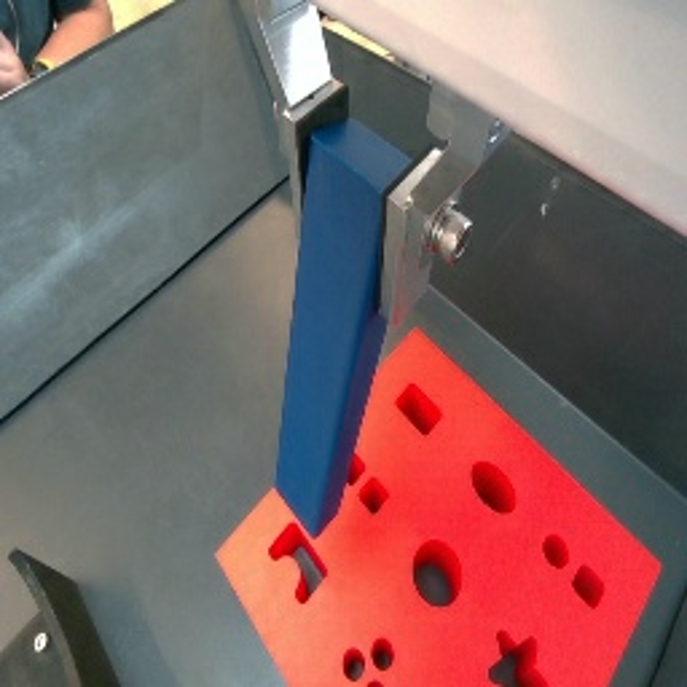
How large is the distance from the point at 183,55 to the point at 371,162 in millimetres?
504

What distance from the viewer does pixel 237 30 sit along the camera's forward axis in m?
0.548

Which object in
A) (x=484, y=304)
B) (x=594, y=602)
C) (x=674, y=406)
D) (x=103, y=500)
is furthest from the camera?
(x=484, y=304)

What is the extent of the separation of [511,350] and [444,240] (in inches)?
14.08

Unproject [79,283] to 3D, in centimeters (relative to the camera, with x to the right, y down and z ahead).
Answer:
(-28.9, -5.1, 46.8)

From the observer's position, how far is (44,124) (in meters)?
0.455

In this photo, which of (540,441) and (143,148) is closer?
(540,441)

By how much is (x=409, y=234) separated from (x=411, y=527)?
238mm

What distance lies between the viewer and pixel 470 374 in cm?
42.6

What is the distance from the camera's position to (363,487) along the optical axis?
33.2cm

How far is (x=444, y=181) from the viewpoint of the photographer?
4.42 inches

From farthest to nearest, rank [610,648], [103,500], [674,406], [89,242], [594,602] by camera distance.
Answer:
[89,242] > [103,500] > [674,406] > [594,602] > [610,648]

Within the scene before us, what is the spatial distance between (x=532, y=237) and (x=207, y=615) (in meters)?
0.376

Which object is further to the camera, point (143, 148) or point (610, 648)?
point (143, 148)

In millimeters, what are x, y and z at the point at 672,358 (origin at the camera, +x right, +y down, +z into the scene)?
(271, 9, 334)

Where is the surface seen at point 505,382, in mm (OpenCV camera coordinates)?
(171, 30, 420)

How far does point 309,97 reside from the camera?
12.8 centimetres

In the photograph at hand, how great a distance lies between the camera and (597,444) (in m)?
0.385

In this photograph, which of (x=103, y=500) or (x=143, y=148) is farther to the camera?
(x=143, y=148)

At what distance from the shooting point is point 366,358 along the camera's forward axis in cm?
15.4

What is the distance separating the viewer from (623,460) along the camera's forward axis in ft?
1.237

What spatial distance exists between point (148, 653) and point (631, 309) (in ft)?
1.458

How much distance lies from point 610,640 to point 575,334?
19.2cm
